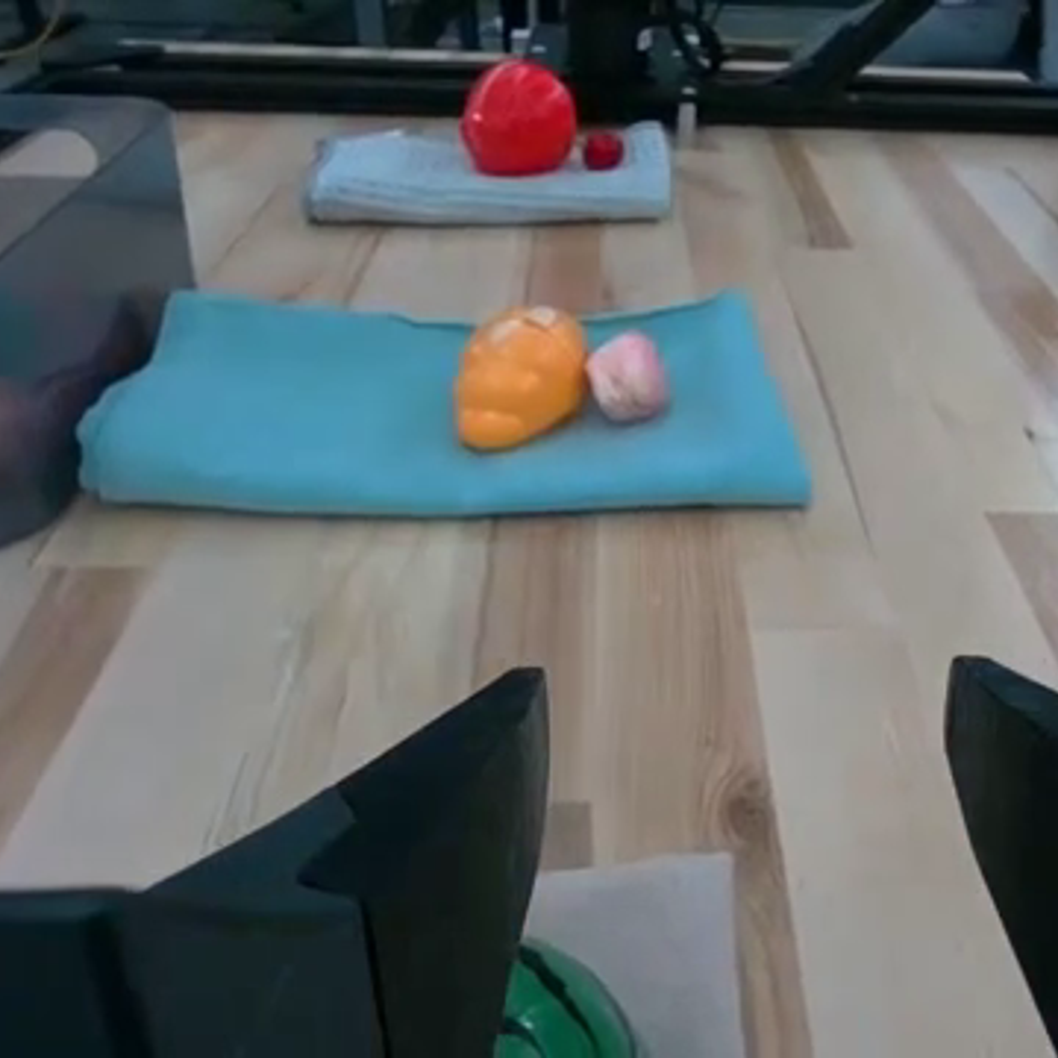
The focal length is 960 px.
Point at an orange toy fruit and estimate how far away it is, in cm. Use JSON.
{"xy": [524, 354], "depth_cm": 32.4}
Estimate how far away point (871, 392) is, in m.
0.386
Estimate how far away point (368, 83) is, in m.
0.651
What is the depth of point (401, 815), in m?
0.069
